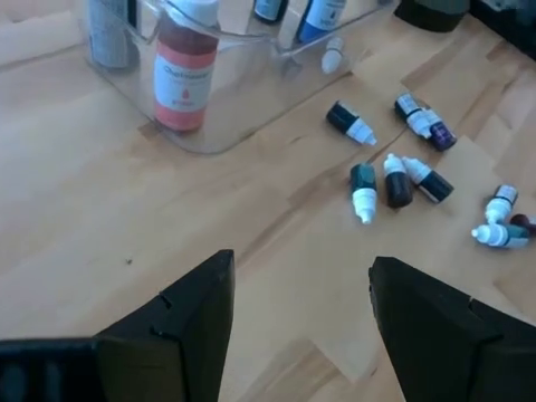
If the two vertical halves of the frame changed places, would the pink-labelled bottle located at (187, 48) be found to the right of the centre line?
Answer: yes
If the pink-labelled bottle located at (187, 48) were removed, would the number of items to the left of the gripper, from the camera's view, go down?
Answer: yes
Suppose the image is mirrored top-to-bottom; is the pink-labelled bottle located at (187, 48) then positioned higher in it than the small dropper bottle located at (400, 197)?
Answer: no
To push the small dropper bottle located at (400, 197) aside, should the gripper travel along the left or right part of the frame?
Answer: right
